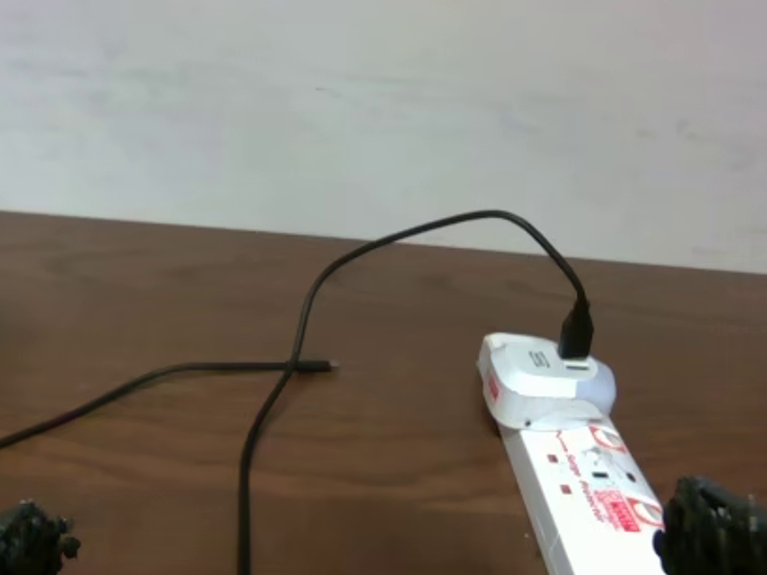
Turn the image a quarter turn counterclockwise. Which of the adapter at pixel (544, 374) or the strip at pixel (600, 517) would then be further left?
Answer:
the adapter
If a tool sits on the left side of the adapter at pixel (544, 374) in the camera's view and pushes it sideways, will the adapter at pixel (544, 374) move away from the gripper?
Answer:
yes
